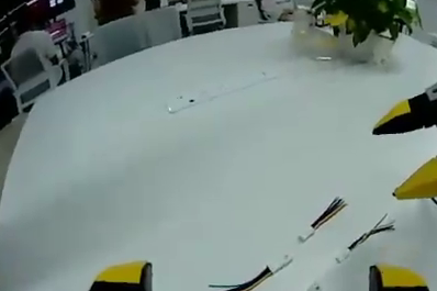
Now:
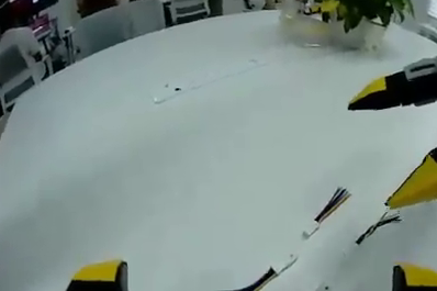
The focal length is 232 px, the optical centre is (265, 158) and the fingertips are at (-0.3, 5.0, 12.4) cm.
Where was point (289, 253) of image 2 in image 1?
[284, 254]
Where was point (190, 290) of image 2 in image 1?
[194, 282]
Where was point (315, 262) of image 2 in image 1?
[309, 264]
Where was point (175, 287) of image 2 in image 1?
[180, 279]
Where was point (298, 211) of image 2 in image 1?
[295, 216]
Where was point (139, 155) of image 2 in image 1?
[154, 161]
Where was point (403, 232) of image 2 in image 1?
[396, 240]
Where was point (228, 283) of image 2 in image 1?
[228, 279]
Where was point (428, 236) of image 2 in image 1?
[423, 244]
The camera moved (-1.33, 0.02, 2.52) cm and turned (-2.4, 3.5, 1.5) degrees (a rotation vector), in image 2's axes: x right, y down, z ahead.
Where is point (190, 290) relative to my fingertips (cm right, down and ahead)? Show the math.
Same point in image 1: (194, 282)
Lens distortion: noticeable, but triangulation still works here
Corrected for the turn = (194, 282) rotated by (2.4, -3.5, -1.5) degrees = (183, 274)
Parallax in y = 274 - 290 = -16 px
Pixels from centre = 274 - 158 = 116 px
Depth = (focal length · move down - pixels from centre · move ahead) / parallax = (232 · 0.02 - 116 · 2.52) / (-16) = (4.64 - 292.32) / (-16) = -287.68 / (-16) = 18.0 cm
Right of the camera ≈ -6.8 cm
Down from the camera ≈ 12.1 cm
From the fingertips = (right, down, depth) - fingertips = (-6.8, 12.1, 18.0) - (-0.3, 5.0, 12.4) = (-6.5, 7.1, 5.6) cm
Between the fingers? no
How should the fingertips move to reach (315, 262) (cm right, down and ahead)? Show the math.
Same point in image 1: (309, 264)
Lens distortion: noticeable, but triangulation still works here
Corrected for the turn = (309, 264) rotated by (2.4, -3.5, -1.5) degrees = (296, 251)
Parallax in x = 296 - 315 = -19 px
Pixels from centre = 296 - 265 = 31 px
Depth = (focal length · move right - pixels from centre · move ahead) / parallax = (232 · (-1.33) - 31 · 2.52) / (-19) = (-308.56 - 78.12) / (-19) = -386.68 / (-19) = 20.4 cm
Right of the camera ≈ 4.8 cm
Down from the camera ≈ 10.1 cm
From the fingertips = (right, down, depth) - fingertips = (4.8, 10.1, 20.4) - (-0.3, 5.0, 12.4) = (5.1, 5.1, 8.0) cm
Between the fingers? no
